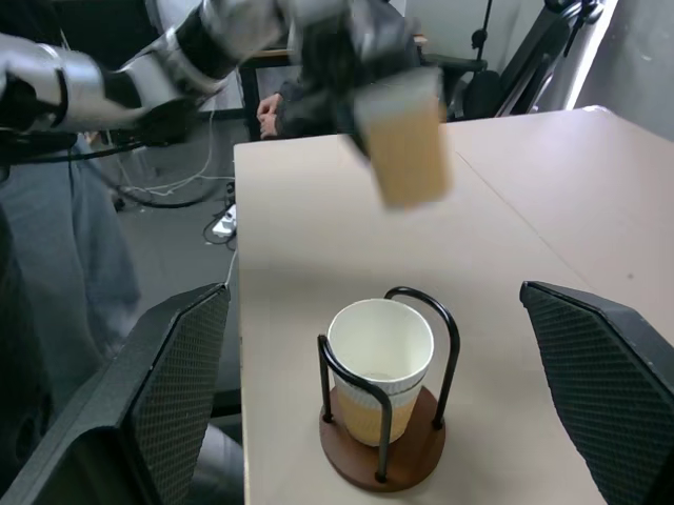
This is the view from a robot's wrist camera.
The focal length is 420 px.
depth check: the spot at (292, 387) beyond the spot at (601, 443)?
Yes
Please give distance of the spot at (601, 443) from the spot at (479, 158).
685 mm
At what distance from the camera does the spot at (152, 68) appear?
382 mm
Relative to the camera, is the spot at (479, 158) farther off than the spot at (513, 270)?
Yes
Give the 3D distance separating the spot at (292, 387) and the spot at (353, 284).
139 mm
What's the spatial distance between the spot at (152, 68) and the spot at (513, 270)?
430 mm
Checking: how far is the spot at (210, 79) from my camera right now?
393 mm
